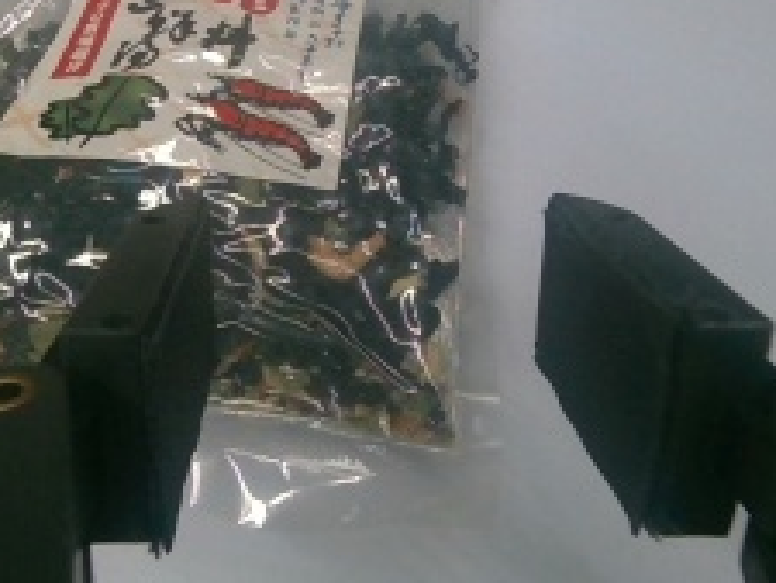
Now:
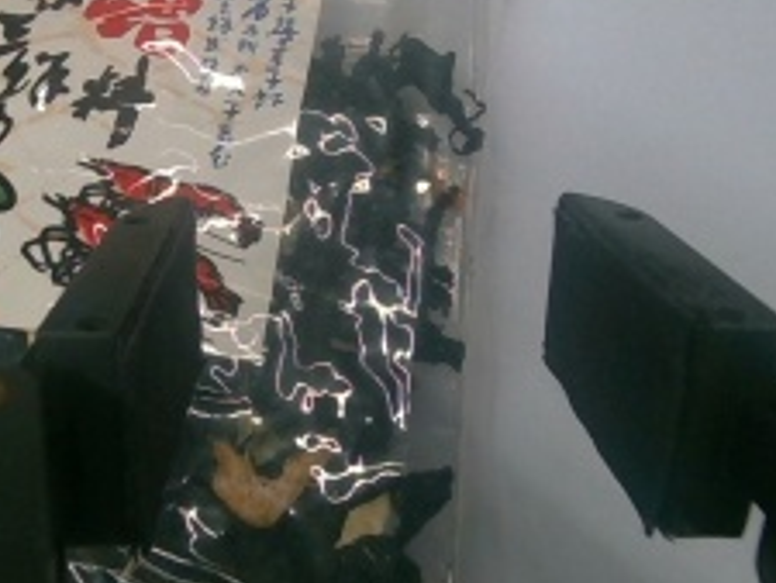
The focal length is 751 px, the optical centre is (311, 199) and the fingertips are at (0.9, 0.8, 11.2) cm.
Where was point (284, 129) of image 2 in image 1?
[346, 60]
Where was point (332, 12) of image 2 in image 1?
out of view
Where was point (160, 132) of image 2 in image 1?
[262, 59]
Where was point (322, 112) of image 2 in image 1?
[369, 57]
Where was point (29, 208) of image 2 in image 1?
[177, 100]
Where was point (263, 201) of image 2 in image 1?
[334, 102]
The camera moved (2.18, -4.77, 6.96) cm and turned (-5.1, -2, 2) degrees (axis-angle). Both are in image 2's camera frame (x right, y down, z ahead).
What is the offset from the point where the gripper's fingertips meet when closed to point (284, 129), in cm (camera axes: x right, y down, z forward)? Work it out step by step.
In image 1: (346, 60)
Lens distortion: small
With the camera's turn undone = (346, 60) rotated by (5.1, 2, -2) degrees = (367, -12)
Disparity in y = -12 − 129 = -141 px
Pixels from centre = -12 − 199 = -211 px
Depth = (focal length × move down − pixels from centre × move ahead) / disparity = (751 × (-4.77) − (-211) × 6.96) / (-141) = (-3582.27 − (-1468.56)) / (-141) = -2113.71 / (-141) = 15.0 cm
Right of the camera = (x − centre x) × depth / focal length = (284 − 311) × 15.0 / 751 = -0.5 cm
Down from the camera = (y − centre y) × depth / focal length = (129 − 199) × 15.0 / 751 = -1.4 cm
From the fingertips = (right, down, depth) − fingertips = (-0.5, -1.4, 15.0) − (0.9, 0.8, 11.2) = (-1.4, -2.2, 3.8) cm
Would the fingertips close on that exact spot? no
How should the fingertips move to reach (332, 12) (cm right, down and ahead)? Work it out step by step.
In image 1: out of view, so can't triangulate
Depth ≈ 16.6 cm
Right of the camera = (x − centre x) × depth / focal length = (332 − 311) × 16.6 / 751 = 0.5 cm
Down from the camera = (y − centre y) × depth / focal length = (12 − 199) × 16.6 / 751 = -4.1 cm
From the fingertips = (right, down, depth) − fingertips = (0.5, -4.1, 16.6) − (0.9, 0.8, 11.2) = (-0.4, -4.9, 5.4) cm
Would the fingertips close on that exact spot? no
